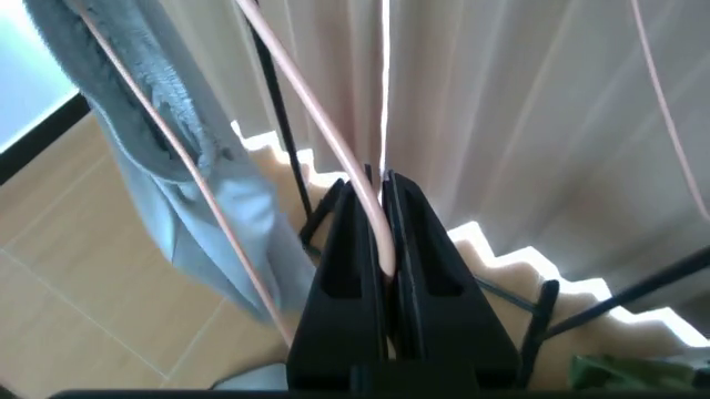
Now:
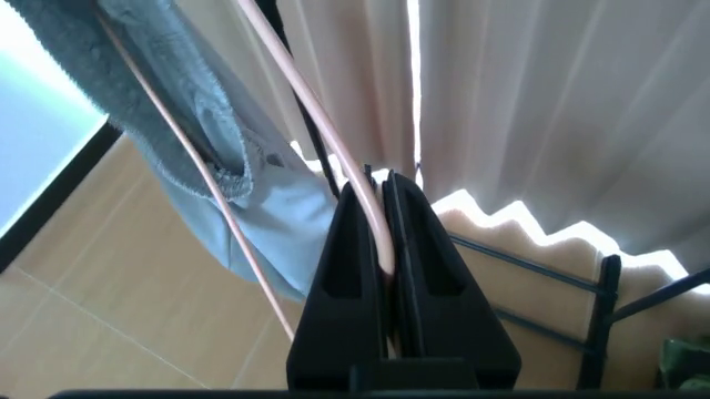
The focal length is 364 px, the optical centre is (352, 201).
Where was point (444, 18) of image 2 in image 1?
[413, 38]
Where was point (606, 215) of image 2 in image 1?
[550, 242]
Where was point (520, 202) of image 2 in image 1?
[475, 223]
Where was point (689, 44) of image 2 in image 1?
[621, 95]
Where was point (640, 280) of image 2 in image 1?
[573, 305]
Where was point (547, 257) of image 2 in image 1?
[495, 278]
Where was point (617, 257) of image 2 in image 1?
[556, 282]
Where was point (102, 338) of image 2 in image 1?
[48, 305]
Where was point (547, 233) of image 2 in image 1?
[496, 255]
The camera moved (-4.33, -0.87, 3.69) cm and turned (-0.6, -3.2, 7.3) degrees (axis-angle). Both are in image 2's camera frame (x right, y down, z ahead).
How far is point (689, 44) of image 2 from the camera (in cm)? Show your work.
Same point in image 1: (621, 95)
Lens distortion: small
Corrected for the turn = (621, 95) rotated by (0.6, 3.2, -7.3) degrees = (638, 50)
Shift in x = 638 - 689 = -51 px
Pixels from centre = 638 - 352 = 286 px
Depth = (focal length · move right - pixels from centre · move ahead) / shift = (364 · (-4.33) - 286 · 3.69) / (-51) = (-1576.12 - 1055.34) / (-51) = -2631.46 / (-51) = 51.6 cm
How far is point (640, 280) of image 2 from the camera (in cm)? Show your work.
Same point in image 1: (573, 305)
Lens distortion: small
Corrected for the turn = (573, 305) rotated by (0.6, 3.2, -7.3) degrees = (613, 274)
Shift in x = 613 - 640 = -27 px
Pixels from centre = 613 - 352 = 261 px
Depth = (focal length · move right - pixels from centre · move ahead) / shift = (364 · (-4.33) - 261 · 3.69) / (-27) = (-1576.12 - 963.09) / (-27) = -2539.21 / (-27) = 94.0 cm
